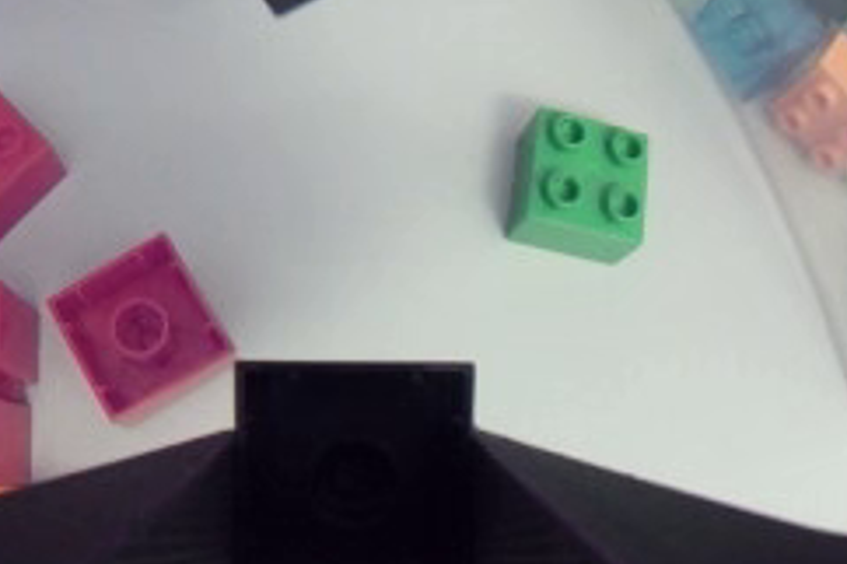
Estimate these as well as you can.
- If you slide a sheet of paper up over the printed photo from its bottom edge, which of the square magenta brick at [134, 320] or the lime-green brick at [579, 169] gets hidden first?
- the square magenta brick
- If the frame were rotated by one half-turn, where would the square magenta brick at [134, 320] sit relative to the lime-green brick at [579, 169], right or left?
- right
